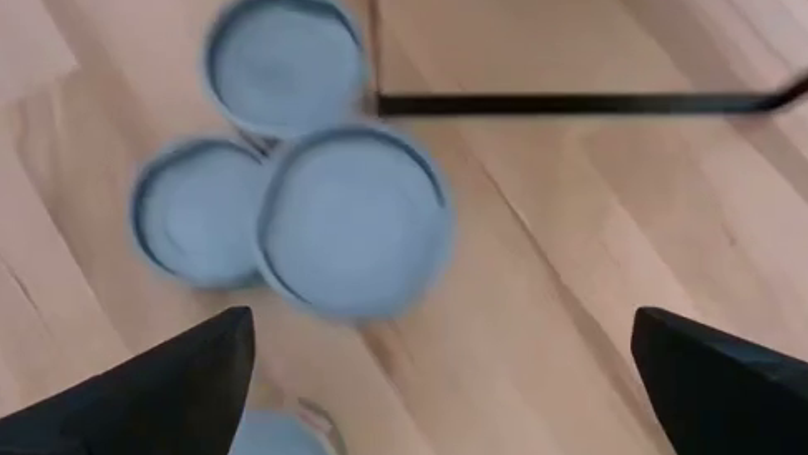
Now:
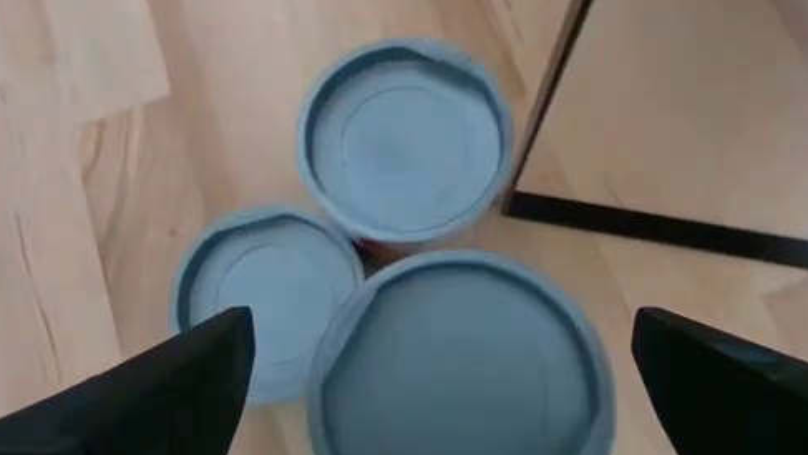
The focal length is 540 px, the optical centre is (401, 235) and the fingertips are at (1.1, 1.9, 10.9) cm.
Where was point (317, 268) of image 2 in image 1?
[239, 177]
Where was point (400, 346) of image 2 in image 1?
[307, 198]
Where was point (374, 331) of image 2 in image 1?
[285, 195]
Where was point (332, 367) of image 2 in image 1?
[261, 226]
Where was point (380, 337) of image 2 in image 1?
[291, 197]
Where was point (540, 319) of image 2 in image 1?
[401, 165]
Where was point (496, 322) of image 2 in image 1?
[372, 169]
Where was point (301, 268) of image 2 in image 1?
[226, 181]
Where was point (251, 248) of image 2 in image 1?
[183, 176]
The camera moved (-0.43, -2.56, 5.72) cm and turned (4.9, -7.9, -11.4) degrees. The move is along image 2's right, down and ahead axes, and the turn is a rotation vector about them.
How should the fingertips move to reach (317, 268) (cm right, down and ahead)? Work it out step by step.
Same point in image 1: (239, 177)
Lens distortion: small
With the camera's turn undone = (239, 177) rotated by (-4.9, 7.9, 11.4) degrees = (327, 202)
Parallax in y = 202 - 268 = -66 px
Pixels from centre = 202 - 235 = -33 px
Depth = (focal length * move down - pixels from centre * move ahead) / parallax = (540 * (-2.56) - (-33) * 5.72) / (-66) = (-1382.4 - (-188.76)) / (-66) = -1193.64 / (-66) = 18.1 cm
Right of the camera = (x - centre x) * depth / focal length = (317 - 401) * 18.1 / 540 = -2.8 cm
Down from the camera = (y - centre y) * depth / focal length = (268 - 235) * 18.1 / 540 = 1.1 cm
Offset = (right, down, depth) - fingertips = (-2.8, 1.1, 18.1) - (1.1, 1.9, 10.9) = (-3.9, -0.8, 7.2) cm
Is that point where the fingertips would close? no
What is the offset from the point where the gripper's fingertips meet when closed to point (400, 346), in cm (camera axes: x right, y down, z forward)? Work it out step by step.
Same point in image 1: (307, 198)
Lens distortion: small
With the camera's turn undone = (307, 198) rotated by (-4.9, 7.9, 11.4) degrees = (387, 234)
Parallax in y = 234 - 346 = -112 px
Pixels from centre = 234 - 235 = -1 px
Depth = (focal length * move down - pixels from centre * move ahead) / parallax = (540 * (-2.56) - (-1) * 5.72) / (-112) = (-1382.4 - (-5.72)) / (-112) = -1376.68 / (-112) = 12.3 cm
Right of the camera = (x - centre x) * depth / focal length = (400 - 401) * 12.3 / 540 = 0.0 cm
Down from the camera = (y - centre y) * depth / focal length = (346 - 235) * 12.3 / 540 = 2.5 cm
Offset = (right, down, depth) - fingertips = (0.0, 2.5, 12.3) - (1.1, 1.9, 10.9) = (-1.1, 0.6, 1.4) cm
Is that point where the fingertips would close? maybe
